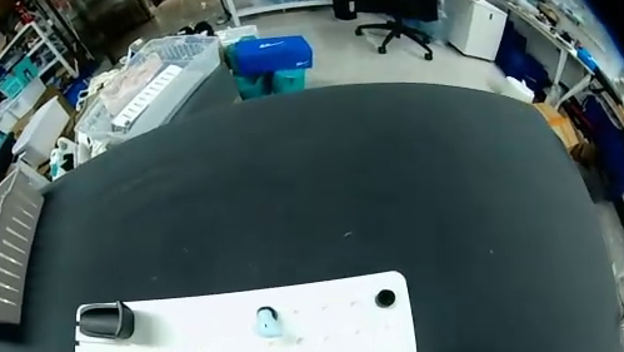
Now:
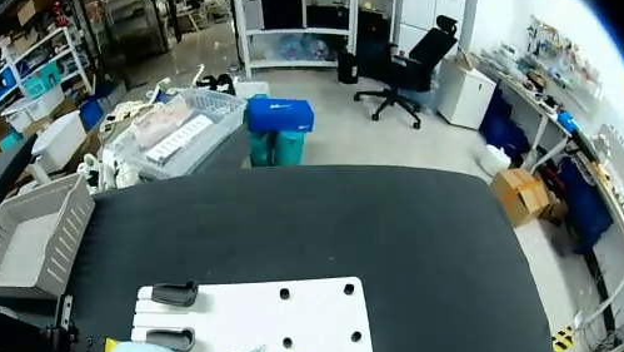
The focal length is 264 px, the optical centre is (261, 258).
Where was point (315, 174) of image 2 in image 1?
[312, 101]
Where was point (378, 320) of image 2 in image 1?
[431, 342]
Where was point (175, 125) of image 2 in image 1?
[144, 83]
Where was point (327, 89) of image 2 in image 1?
[324, 27]
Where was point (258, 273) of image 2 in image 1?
[227, 273]
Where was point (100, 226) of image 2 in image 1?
[47, 225]
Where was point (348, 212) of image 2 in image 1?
[370, 152]
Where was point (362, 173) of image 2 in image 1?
[382, 94]
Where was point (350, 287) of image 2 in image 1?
[388, 295]
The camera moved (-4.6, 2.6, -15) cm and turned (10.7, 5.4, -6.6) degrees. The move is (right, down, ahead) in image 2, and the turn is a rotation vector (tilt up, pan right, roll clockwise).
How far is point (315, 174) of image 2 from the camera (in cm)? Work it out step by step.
Same point in image 1: (312, 101)
Lens distortion: too large to triangulate
Depth ≈ 43.9 cm
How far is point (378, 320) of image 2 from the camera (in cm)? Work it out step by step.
Same point in image 1: (431, 342)
Lens distortion: too large to triangulate
Depth ≈ 30.2 cm
